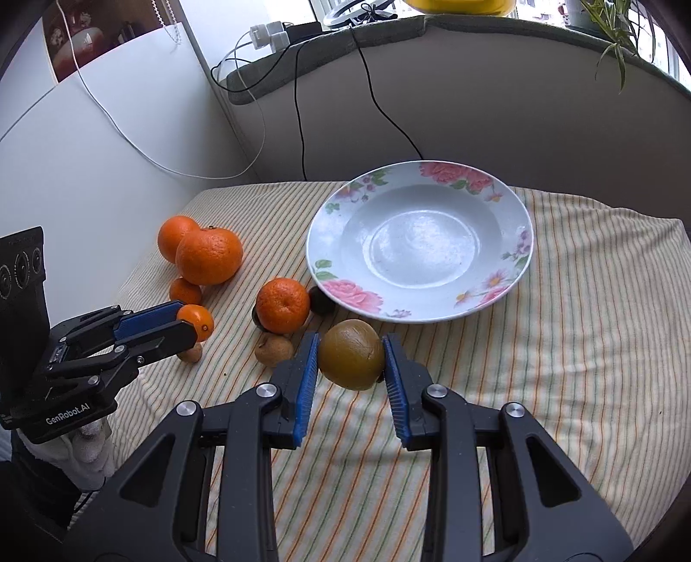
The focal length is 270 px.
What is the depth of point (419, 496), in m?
0.101
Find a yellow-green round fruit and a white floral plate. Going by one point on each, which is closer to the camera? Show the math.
Yellow-green round fruit: at (351, 350), depth ≈ 10.5 cm
White floral plate: at (426, 241), depth ≈ 21.3 cm
Comparison: 10.5 < 21.3
Answer: yellow-green round fruit
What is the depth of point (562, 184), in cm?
32.9
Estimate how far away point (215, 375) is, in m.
0.186
